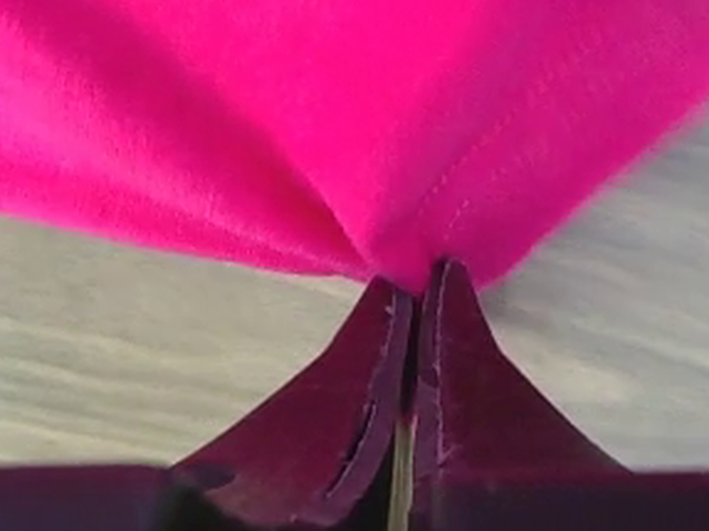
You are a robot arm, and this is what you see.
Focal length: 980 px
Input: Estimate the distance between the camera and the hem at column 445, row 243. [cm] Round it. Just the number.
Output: 14
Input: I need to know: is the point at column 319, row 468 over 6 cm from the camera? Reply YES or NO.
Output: YES
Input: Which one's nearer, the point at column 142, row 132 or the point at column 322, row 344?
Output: point at column 142, row 132
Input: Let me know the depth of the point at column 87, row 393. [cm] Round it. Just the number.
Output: 19
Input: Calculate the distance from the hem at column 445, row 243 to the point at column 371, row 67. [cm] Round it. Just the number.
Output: 3
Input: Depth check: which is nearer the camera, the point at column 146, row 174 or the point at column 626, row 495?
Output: point at column 626, row 495
